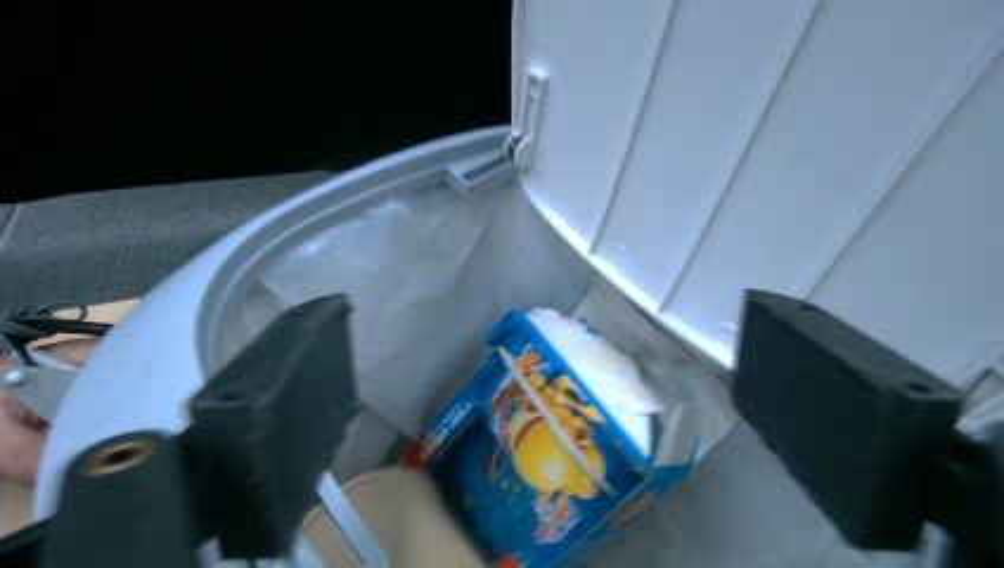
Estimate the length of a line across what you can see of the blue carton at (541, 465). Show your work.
Physical size ≈ 8.7 cm
Edge pixels: (457, 394), (616, 528)
Size in the image = √((616 - 457)² + (528 - 394)²) = 208 px
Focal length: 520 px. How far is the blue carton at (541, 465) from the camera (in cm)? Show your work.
Depth = focal length × physical size / size in the image = 520 × 8.7 / 208 = 21.8 cm
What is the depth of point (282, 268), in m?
0.16
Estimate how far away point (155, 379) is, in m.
0.11
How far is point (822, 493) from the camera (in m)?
0.07
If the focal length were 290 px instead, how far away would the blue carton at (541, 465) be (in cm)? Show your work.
Depth = focal length × physical size / size in the image = 290 × 8.7 / 208 = 12.1 cm
